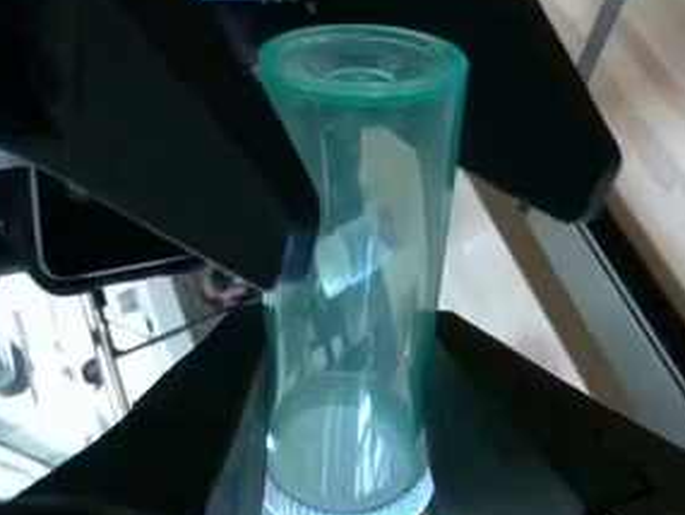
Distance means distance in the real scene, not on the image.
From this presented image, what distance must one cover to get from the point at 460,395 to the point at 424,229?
19 mm

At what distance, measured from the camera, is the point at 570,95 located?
11.9cm

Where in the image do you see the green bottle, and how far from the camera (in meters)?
[349, 304], 0.092 meters

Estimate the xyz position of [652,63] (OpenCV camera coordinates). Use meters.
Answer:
(0.162, -0.102, 0.415)

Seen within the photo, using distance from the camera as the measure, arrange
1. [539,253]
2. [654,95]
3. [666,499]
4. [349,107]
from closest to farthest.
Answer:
1. [666,499]
2. [349,107]
3. [539,253]
4. [654,95]

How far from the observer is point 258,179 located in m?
0.087

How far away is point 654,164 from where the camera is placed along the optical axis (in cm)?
45.4

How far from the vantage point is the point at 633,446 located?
0.071 m

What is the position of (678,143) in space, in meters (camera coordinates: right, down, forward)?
(0.177, -0.061, 0.422)

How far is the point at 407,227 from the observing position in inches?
3.55

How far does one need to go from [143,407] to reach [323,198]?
3.1 centimetres

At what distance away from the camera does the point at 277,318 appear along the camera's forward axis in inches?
3.71

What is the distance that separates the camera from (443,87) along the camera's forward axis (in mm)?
89

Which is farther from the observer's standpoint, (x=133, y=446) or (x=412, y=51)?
(x=412, y=51)

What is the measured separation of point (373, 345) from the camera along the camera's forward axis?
0.094 m

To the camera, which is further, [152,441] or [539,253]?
[539,253]

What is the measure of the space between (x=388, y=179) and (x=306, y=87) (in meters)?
0.014

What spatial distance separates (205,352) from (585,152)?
0.064 m
